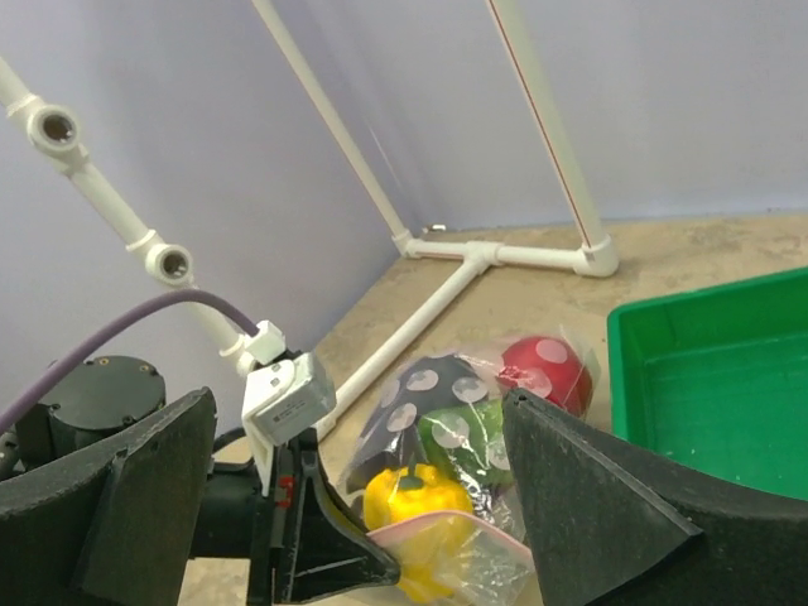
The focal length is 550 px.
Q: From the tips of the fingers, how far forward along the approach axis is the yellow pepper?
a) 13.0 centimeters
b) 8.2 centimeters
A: b
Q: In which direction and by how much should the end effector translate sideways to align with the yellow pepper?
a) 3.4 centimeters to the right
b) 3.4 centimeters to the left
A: a
